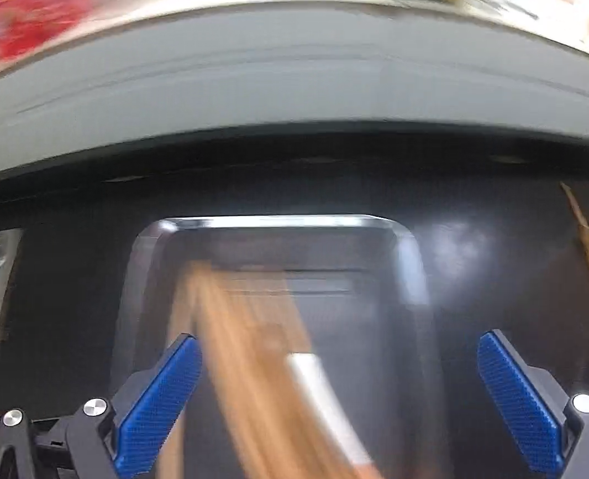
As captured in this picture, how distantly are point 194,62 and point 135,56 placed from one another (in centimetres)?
5.4

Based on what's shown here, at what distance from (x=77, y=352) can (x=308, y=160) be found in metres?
0.277

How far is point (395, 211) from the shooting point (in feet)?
0.954

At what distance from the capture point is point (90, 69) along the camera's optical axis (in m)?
0.235

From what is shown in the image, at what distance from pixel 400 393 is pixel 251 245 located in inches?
5.89

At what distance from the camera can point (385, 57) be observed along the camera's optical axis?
256mm

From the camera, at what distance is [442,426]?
0.611 feet

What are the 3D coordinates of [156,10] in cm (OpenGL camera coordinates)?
(-11.4, 17.8, -20.7)

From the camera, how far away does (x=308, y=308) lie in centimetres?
24.0

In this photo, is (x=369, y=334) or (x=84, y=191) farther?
(x=84, y=191)

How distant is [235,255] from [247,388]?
9.8 cm

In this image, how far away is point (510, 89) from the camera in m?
0.276

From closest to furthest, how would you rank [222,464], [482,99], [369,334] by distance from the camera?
[222,464], [369,334], [482,99]

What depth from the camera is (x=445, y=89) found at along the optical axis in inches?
11.18

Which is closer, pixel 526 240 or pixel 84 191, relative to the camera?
pixel 526 240

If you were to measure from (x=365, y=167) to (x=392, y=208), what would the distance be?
0.177 feet

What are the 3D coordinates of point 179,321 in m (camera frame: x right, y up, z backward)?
(-0.086, -0.060, -0.237)

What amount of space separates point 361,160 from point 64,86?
305 mm

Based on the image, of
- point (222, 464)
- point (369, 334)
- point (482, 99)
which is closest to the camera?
point (222, 464)

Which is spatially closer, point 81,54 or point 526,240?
point 81,54

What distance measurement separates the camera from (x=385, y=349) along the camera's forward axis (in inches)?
8.74

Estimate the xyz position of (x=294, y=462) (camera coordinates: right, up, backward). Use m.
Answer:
(-0.004, -0.140, -0.182)

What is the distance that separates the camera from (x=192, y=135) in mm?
308
